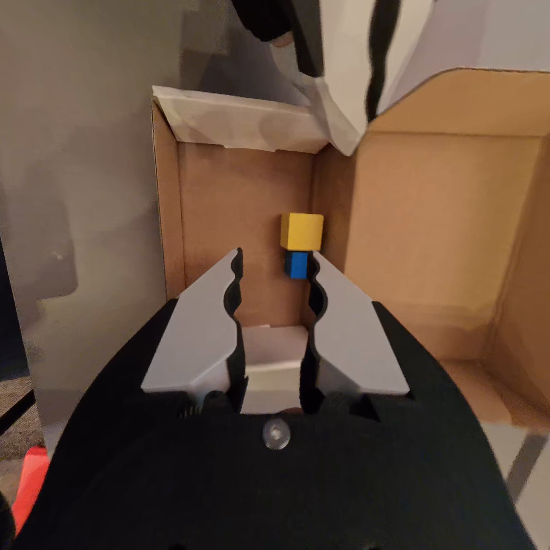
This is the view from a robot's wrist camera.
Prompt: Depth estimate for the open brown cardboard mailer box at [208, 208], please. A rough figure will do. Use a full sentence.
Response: The distance from the camera to the open brown cardboard mailer box at [208, 208] is 18 centimeters.

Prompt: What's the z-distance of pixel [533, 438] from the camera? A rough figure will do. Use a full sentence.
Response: The distance from the camera to pixel [533, 438] is 33 centimeters.

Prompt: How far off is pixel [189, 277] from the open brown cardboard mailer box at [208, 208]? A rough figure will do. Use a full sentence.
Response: In the real scene, the open brown cardboard mailer box at [208, 208] and pixel [189, 277] are separated by 6 centimeters, point to point.

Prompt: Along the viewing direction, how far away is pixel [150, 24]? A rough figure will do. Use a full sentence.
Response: The range from the camera to pixel [150, 24] is 14 centimeters.

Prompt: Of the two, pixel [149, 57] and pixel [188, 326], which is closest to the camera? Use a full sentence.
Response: For pixel [149, 57] versus pixel [188, 326], closer to the camera is pixel [188, 326].

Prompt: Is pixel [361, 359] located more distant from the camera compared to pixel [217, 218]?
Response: no

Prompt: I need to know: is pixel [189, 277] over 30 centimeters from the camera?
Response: no

